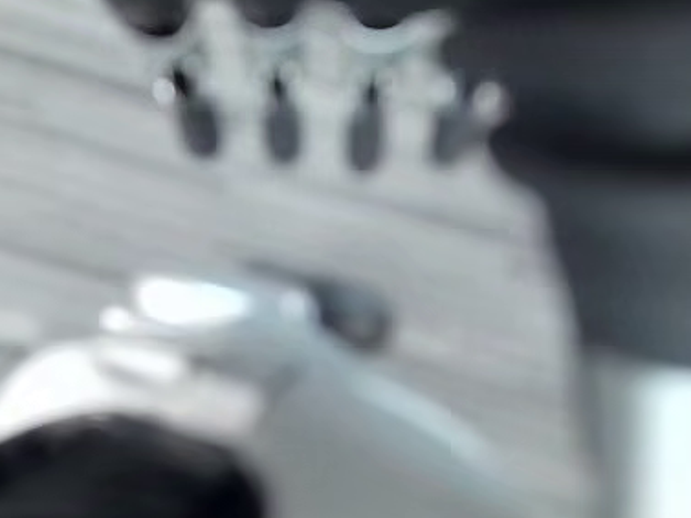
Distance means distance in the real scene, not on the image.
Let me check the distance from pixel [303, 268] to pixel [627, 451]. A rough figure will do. about 424 millimetres
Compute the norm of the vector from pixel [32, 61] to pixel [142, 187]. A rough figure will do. about 132 millimetres
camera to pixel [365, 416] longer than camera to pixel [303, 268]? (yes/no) no
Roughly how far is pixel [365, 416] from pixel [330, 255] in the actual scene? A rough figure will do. about 350 millimetres
